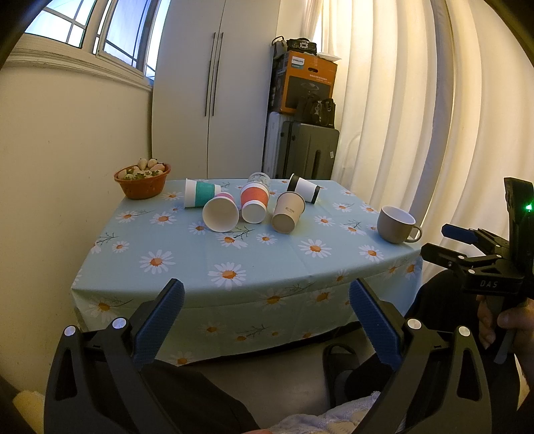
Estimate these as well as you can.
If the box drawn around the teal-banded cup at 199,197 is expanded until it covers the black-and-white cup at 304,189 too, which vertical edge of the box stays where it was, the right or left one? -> Left
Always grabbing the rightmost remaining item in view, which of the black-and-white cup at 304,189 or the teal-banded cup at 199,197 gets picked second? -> The teal-banded cup
